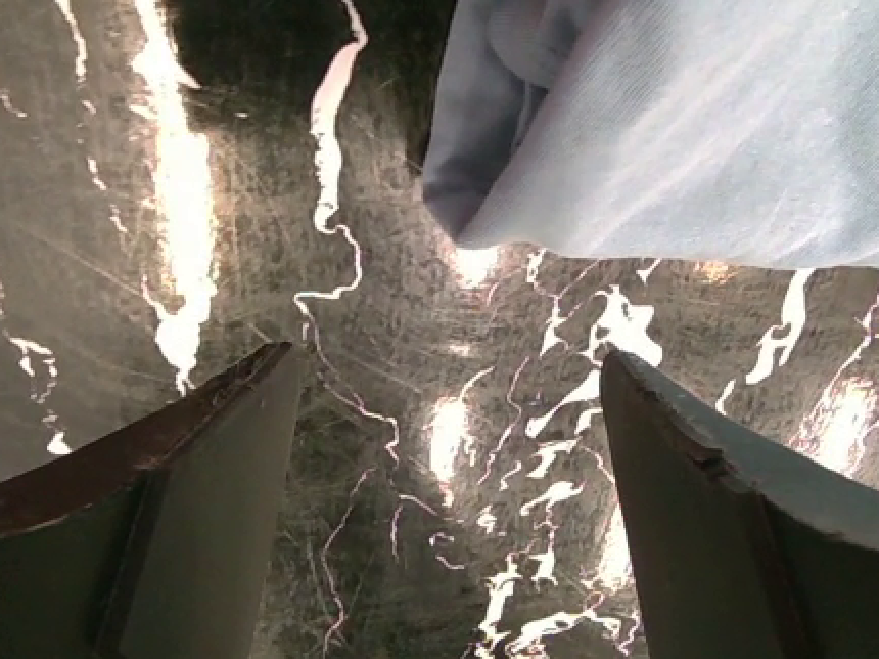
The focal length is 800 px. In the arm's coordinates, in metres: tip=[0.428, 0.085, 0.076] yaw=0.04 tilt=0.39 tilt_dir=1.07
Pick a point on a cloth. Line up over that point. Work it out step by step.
Cloth: pixel (804, 37)
Going straight down, the gripper lands at: (401, 216)
Gap right in the picture ≈ 0.070 m
Gap up in the picture ≈ 0.054 m
Picture right, in the arm's axes = (cos(yaw), sin(yaw)) = (cos(0.04), sin(0.04)) = (0.999, 0.040)
Picture up, in the arm's axes = (-sin(yaw), cos(yaw)) = (-0.040, 0.999)
Move = gap right × picture right + gap up × picture up = 0.070 × (0.999, 0.040) + 0.054 × (-0.040, 0.999) = (0.068, 0.057) m
Goal = tip + move = (0.428, 0.085) + (0.068, 0.057) = (0.496, 0.142) m
Length of the move = √(0.068² + 0.057²) = 0.089 m
Lined up before moving (within 0.02 m)? 0.089 ≥ 0.02, so no
